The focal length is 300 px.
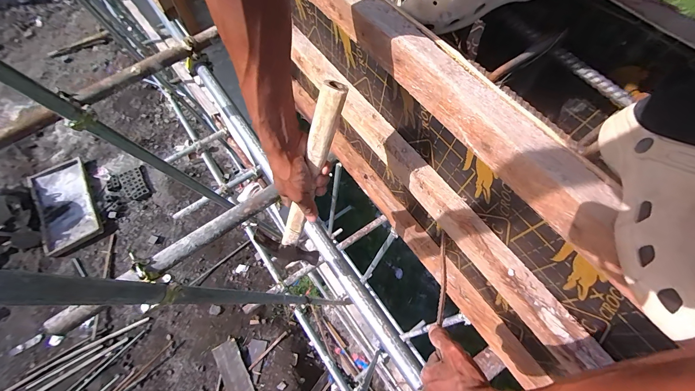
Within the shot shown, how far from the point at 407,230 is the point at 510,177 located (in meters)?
0.363

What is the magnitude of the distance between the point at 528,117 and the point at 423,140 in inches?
7.79

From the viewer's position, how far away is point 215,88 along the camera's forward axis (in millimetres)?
1019

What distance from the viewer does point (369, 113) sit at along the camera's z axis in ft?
1.903

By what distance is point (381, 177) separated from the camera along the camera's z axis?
739 millimetres

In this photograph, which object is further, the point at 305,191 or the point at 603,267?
the point at 305,191

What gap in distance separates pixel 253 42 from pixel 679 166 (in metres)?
0.387

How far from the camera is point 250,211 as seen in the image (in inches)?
30.23

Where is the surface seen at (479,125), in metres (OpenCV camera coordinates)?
(0.149, -0.080, 0.343)

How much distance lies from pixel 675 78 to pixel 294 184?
0.532 meters

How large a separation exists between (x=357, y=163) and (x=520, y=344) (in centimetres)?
51.5

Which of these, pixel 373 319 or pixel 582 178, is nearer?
pixel 582 178

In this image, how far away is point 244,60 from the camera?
316 millimetres

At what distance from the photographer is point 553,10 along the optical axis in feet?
1.507

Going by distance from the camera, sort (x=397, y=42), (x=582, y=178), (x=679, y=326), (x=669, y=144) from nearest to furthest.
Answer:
(x=679, y=326), (x=669, y=144), (x=582, y=178), (x=397, y=42)

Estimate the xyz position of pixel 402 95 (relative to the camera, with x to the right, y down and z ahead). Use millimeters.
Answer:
(90, -165, 496)

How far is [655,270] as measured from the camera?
228 millimetres

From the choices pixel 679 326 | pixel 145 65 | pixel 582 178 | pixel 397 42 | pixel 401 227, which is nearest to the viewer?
pixel 679 326

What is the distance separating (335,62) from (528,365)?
2.318 feet

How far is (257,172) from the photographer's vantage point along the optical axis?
2.196 m

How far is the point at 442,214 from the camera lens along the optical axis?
51.4 cm

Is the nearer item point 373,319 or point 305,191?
point 305,191

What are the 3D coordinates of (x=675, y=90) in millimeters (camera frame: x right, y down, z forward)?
(360, -115, 331)
